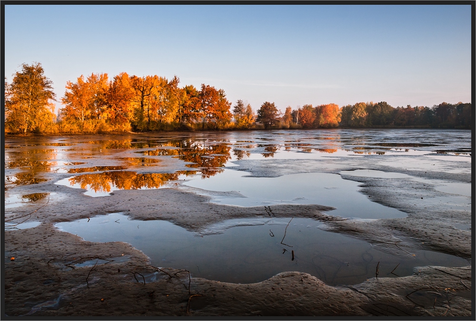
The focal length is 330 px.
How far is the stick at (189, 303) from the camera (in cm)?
287.5
